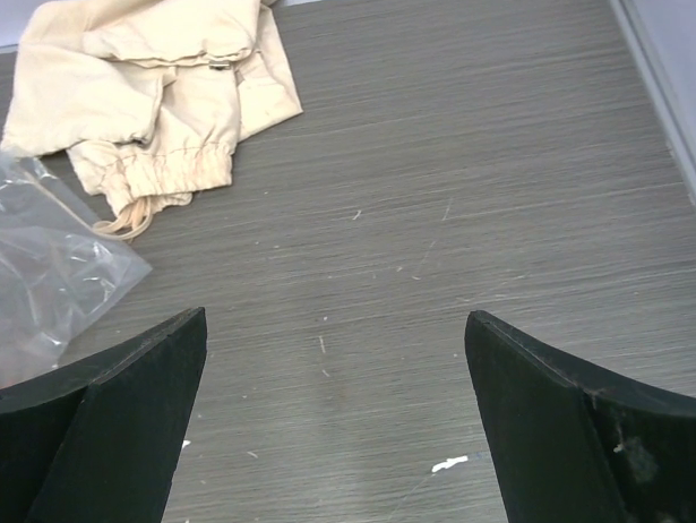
Range to pixel [53, 466]? Give it in cm. Round it. Number only.
Answer: 7
How much distance lies between pixel [306, 497] and pixel [89, 94], point to point? Give it in cm. Round it. Number only.
Answer: 46
Checking: how far is pixel [89, 94] from my camera right now? Give it in cm. Round it. Number only.
Answer: 47
Please report the distance between the lens and pixel [484, 474]. Give it in cm. Round it. Number only.
Answer: 37
